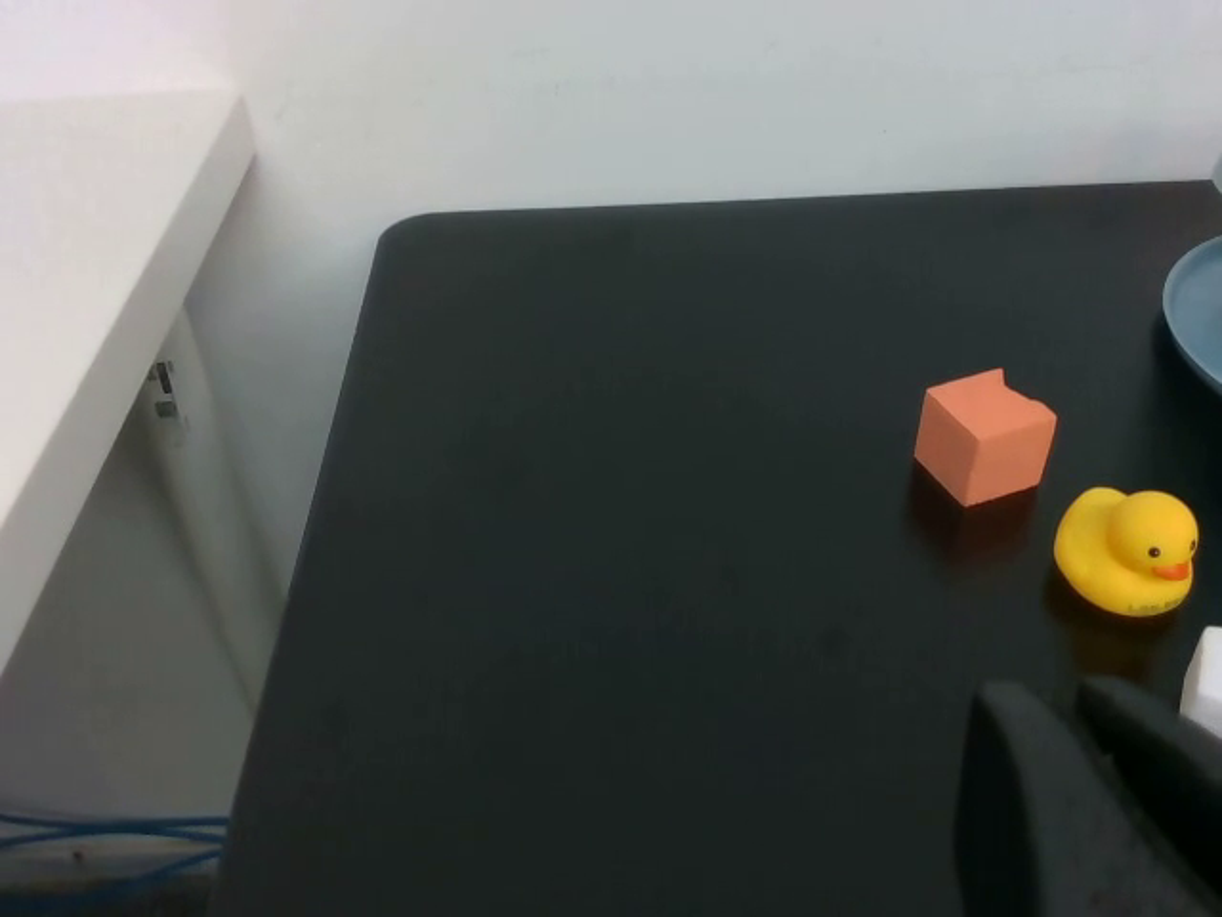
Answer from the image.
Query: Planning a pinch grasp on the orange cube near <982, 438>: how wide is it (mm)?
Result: 61
